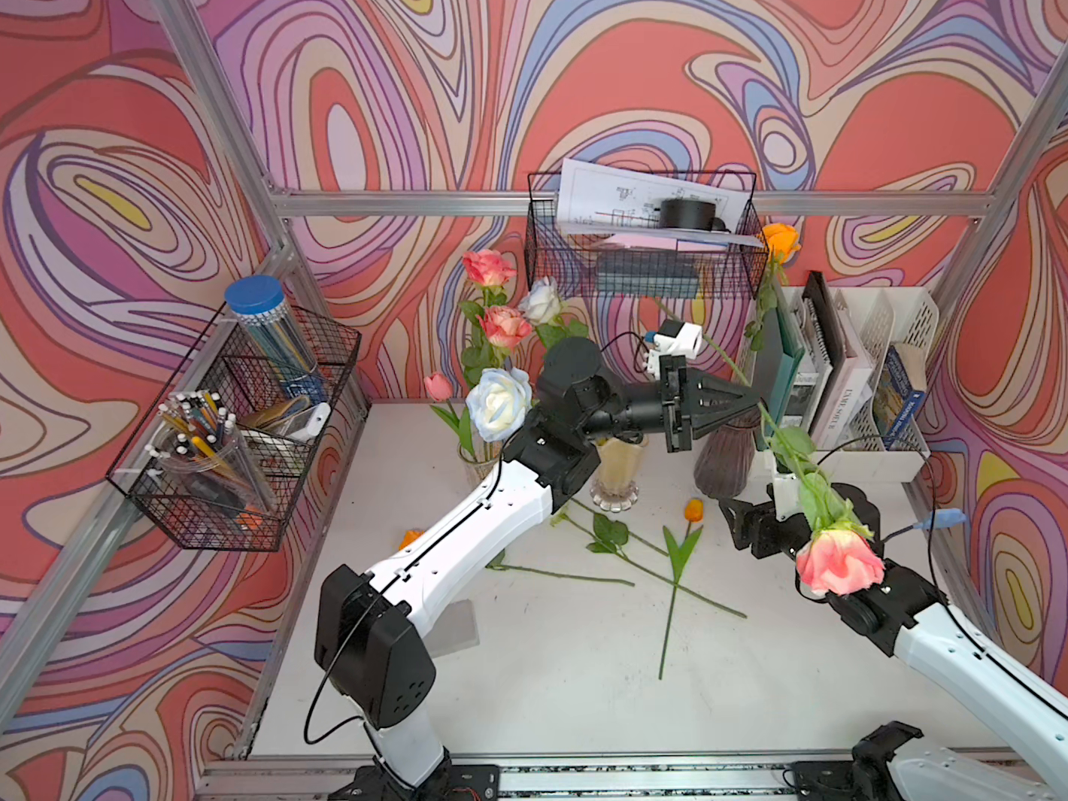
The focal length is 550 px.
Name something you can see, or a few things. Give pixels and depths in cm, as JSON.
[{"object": "orange rose tall stem", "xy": [782, 243], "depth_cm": 87.6}, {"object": "white papers in basket", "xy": [593, 199], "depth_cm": 87.7}, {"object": "cup of pencils", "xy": [199, 443], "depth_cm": 58.4}, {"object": "black tape roll", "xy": [696, 215], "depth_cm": 83.7}, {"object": "blue treehouse book", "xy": [896, 403], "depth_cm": 102.7}, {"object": "blue lid pencil jar", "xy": [259, 301], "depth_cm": 71.5}]
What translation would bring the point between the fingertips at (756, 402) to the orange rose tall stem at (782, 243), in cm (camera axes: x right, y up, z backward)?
12.4, 27.9, -29.1
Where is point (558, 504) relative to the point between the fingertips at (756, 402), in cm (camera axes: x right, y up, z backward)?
-20.9, -10.7, 1.3
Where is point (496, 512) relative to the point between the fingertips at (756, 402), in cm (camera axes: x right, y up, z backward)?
-26.2, -10.9, 7.0
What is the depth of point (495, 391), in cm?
61.9
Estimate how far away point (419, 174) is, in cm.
89.9
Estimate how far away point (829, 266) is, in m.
1.03
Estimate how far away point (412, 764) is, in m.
0.61
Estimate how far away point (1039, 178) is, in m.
0.84
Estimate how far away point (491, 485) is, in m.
0.54
